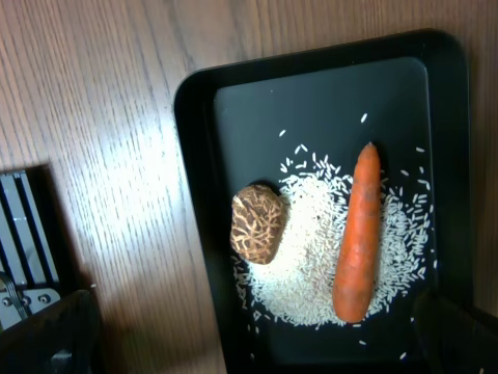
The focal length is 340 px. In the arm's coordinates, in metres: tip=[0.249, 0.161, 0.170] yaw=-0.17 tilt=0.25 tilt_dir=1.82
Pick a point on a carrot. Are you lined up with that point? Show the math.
Carrot: at (354, 271)
Where the gripper would land: (279, 181)
Offset right in the image ≈ 0.058 m
Offset up in the image ≈ -0.063 m
Image right, in the arm's axes = (cos(yaw), sin(yaw)) = (cos(-0.17), sin(-0.17)) = (0.986, -0.169)
Image up, in the arm's axes = (-sin(yaw), cos(yaw)) = (0.169, 0.986)
Move = offset right × image right + offset up × image up = 0.058 × (0.986, -0.169) + (-0.063) × (0.169, 0.986) = (0.047, -0.072) m
Goal = tip + move = (0.249, 0.161) + (0.047, -0.072) = (0.296, 0.089) m
Distance to move = √(0.047² + (-0.072)²) = 0.086 m
Lined up (within 0.02 m)? 0.086 ≥ 0.02, so no
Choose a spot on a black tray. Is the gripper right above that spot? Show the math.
Black tray: at (393, 78)
Where the gripper would land: (279, 181)
Offset right in the image ≈ 0.079 m
Offset up in the image ≈ 0.077 m
Image right, in the arm's axes = (cos(yaw), sin(yaw)) = (cos(-0.17), sin(-0.17)) = (0.986, -0.169)
Image up, in the arm's axes = (-sin(yaw), cos(yaw)) = (0.169, 0.986)
Move = offset right × image right + offset up × image up = 0.079 × (0.986, -0.169) + 0.077 × (0.169, 0.986) = (0.091, 0.063) m
Goal = tip + move = (0.249, 0.161) + (0.091, 0.063) = (0.340, 0.224) m
Distance to move = √(0.091² + 0.063²) = 0.111 m
Lined up (within 0.02 m)? 0.111 ≥ 0.02, so no
